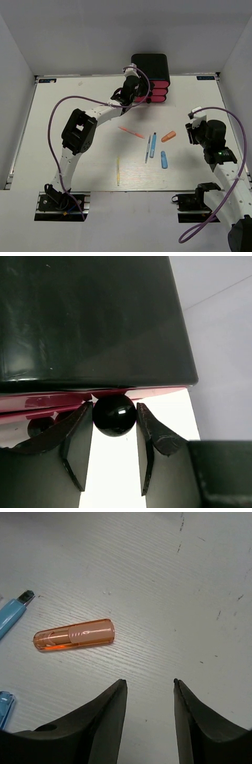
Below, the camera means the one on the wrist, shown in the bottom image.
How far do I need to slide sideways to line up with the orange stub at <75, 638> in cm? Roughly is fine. left 9 cm
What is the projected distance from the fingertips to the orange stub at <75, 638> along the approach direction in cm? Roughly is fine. 10 cm
